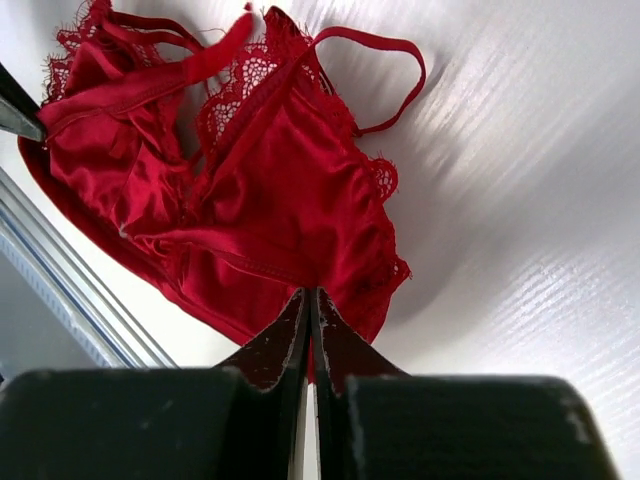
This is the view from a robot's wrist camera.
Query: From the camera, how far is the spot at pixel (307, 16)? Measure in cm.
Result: 17.5
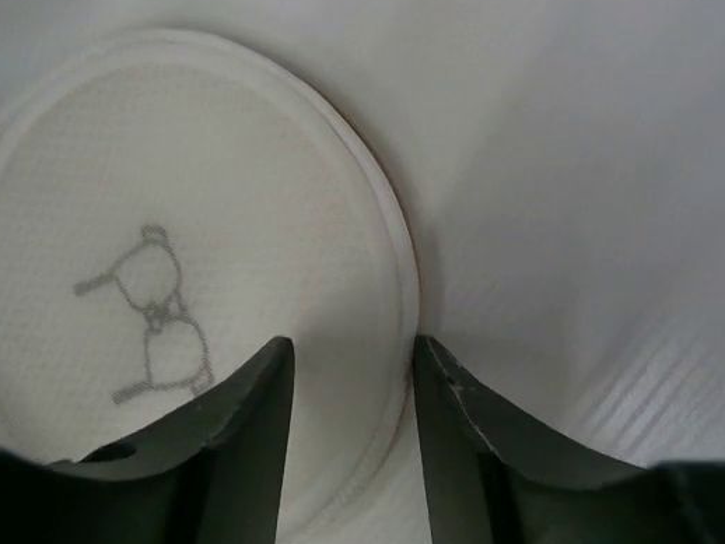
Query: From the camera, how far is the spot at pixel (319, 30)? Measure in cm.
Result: 14.9
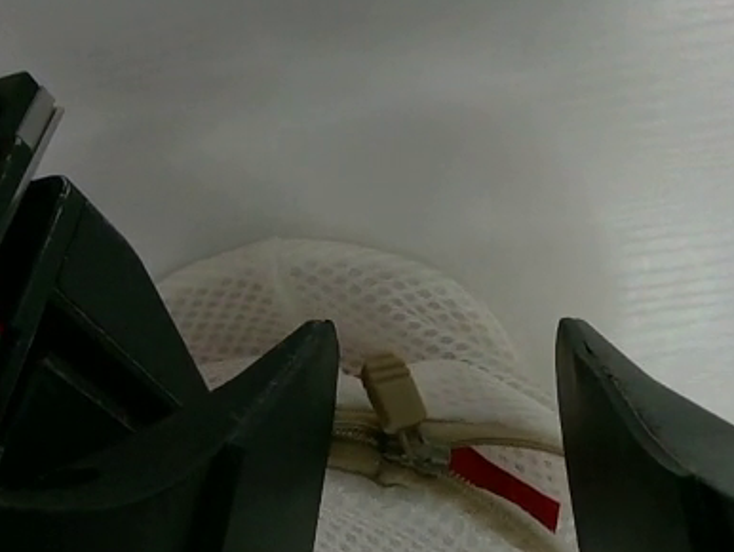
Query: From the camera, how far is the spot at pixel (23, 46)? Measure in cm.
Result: 22.9
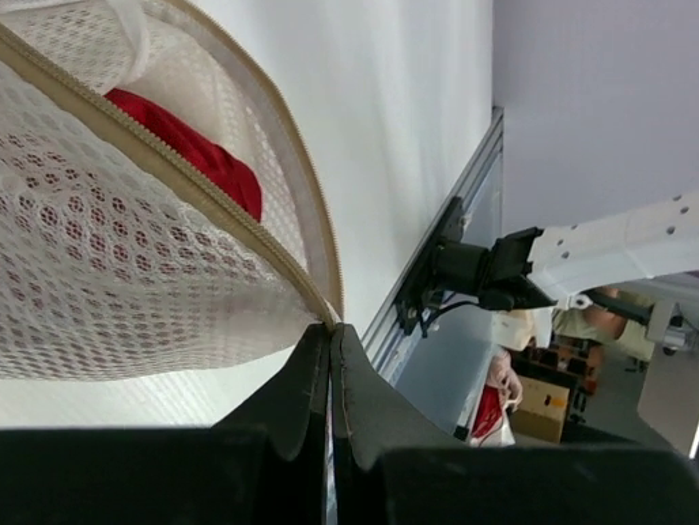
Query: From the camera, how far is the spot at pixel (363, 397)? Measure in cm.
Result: 9.2
